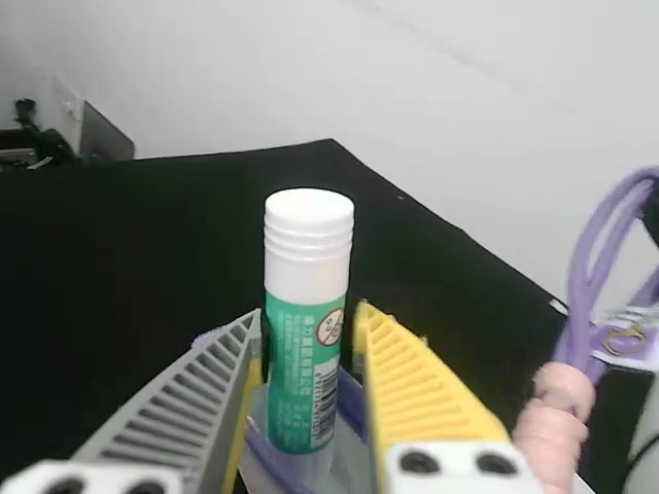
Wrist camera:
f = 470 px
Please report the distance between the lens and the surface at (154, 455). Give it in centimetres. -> 7.9
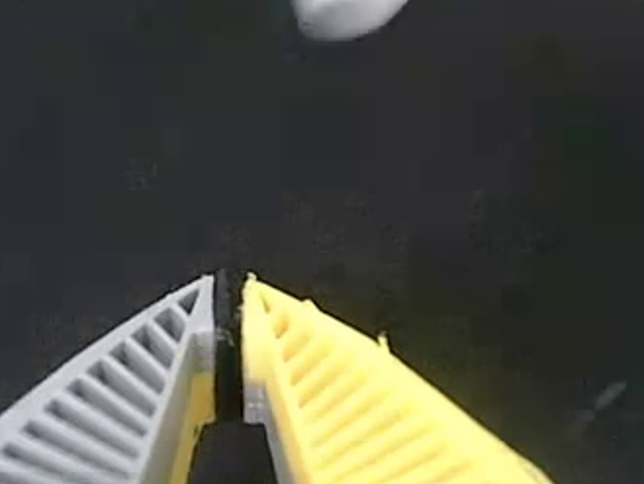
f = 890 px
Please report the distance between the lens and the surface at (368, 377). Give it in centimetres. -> 11.2
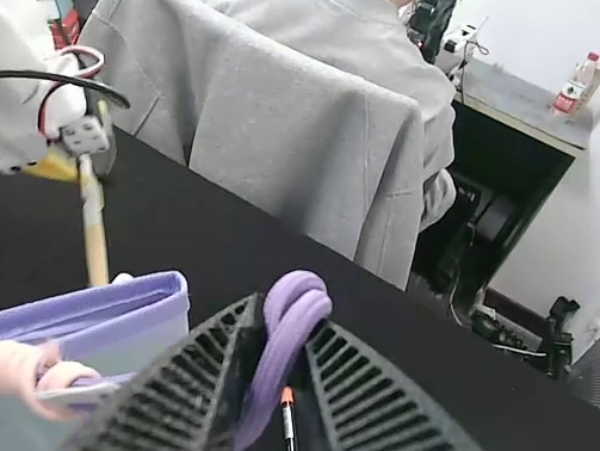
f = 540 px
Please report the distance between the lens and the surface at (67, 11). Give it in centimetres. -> 181.6
